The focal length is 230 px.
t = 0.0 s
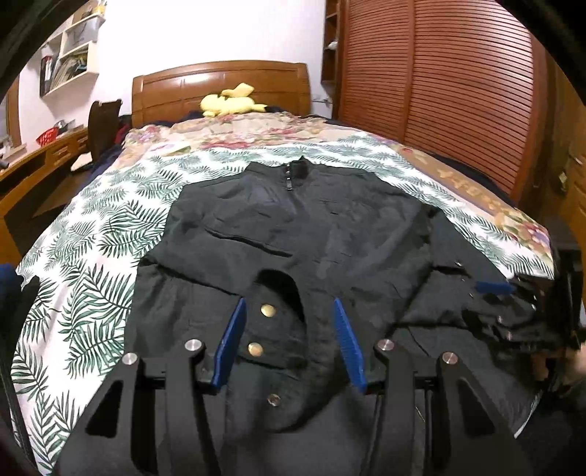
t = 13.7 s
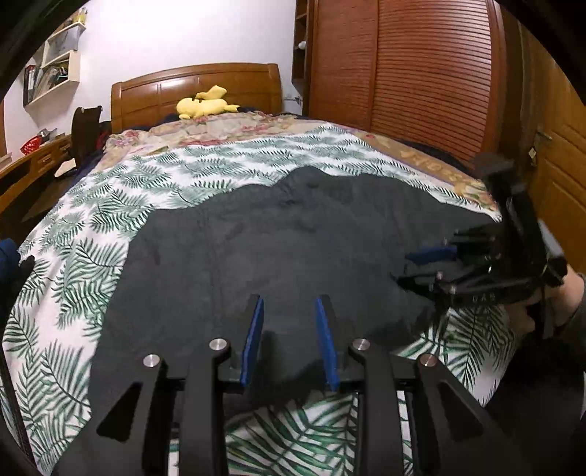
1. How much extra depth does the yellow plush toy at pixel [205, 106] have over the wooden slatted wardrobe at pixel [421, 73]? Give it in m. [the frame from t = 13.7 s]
0.658
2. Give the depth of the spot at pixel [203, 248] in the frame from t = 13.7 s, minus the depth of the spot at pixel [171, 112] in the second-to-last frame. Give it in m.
-1.071
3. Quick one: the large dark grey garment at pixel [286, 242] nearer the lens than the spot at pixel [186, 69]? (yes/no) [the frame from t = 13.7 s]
yes
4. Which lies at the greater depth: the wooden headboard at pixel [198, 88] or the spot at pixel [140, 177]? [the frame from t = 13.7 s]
wooden headboard at pixel [198, 88]
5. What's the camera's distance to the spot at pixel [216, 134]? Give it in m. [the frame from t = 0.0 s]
1.113
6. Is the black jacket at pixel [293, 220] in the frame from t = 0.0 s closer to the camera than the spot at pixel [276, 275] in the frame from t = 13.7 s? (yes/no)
no
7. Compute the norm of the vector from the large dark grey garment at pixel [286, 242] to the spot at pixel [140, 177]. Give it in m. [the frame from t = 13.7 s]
0.526
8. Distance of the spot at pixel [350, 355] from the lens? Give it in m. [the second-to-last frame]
0.078
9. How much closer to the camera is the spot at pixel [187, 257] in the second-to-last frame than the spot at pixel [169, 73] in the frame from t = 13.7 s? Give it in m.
0.936
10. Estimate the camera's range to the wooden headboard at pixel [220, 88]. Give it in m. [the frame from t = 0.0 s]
1.355
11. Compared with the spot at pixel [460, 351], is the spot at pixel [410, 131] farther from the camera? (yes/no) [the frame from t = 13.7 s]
yes
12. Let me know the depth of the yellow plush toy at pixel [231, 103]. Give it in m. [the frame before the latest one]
1.318
